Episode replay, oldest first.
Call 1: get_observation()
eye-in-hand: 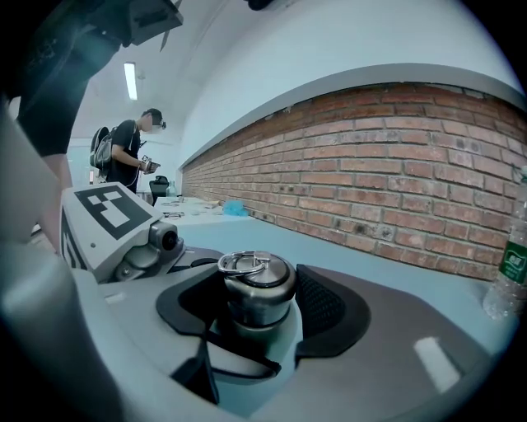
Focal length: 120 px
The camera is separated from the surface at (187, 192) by 247 cm.
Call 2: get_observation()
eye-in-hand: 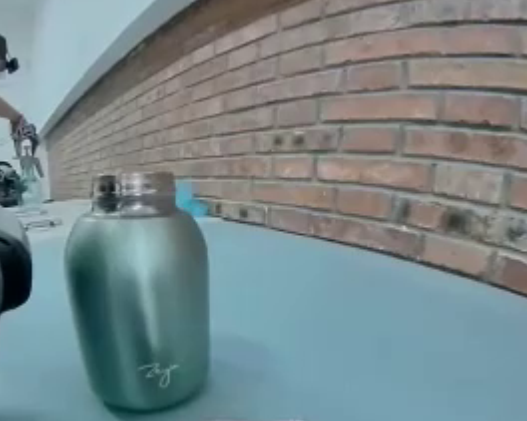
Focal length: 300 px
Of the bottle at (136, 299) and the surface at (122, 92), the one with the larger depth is the surface at (122, 92).
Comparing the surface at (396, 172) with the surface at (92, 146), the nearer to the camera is the surface at (396, 172).
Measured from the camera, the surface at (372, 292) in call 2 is 34 cm away.
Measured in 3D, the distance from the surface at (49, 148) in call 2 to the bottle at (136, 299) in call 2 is 358 cm.
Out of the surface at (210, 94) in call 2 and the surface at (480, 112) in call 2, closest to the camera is the surface at (480, 112) in call 2.
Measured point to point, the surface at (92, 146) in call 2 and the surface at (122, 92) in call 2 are 56 cm apart.
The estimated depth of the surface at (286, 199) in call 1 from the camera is 62 cm.
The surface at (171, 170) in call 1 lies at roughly 290 cm from the camera.
